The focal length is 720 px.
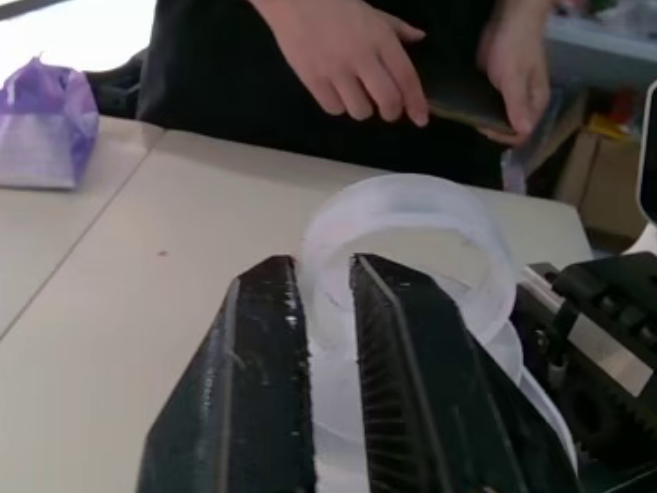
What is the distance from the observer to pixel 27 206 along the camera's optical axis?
0.522 meters

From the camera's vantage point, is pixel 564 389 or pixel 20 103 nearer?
pixel 564 389

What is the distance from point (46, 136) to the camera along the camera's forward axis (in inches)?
20.85

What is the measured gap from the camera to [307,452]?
6.3 centimetres

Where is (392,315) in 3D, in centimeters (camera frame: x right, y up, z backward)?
(0.7, -0.7, -7.9)

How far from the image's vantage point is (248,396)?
0.066 meters

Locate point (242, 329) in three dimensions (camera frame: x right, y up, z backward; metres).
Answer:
(-0.009, -0.009, -0.076)

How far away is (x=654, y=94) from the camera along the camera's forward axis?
152 mm

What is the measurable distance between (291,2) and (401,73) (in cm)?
10.1

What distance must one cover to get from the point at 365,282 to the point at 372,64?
0.480 m

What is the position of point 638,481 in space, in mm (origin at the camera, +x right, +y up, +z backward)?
(62, -48, -153)

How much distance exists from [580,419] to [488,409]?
11.5cm

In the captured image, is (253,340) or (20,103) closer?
(253,340)

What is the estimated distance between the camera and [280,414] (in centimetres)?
6.5

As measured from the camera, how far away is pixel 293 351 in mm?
73

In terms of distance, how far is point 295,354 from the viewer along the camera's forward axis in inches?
2.86

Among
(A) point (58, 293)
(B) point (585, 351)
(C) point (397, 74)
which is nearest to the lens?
(B) point (585, 351)

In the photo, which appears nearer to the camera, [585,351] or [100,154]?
[585,351]

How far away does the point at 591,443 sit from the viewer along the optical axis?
0.170 metres

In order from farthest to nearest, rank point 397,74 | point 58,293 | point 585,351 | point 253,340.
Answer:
point 397,74, point 58,293, point 585,351, point 253,340

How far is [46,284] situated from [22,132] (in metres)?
0.142
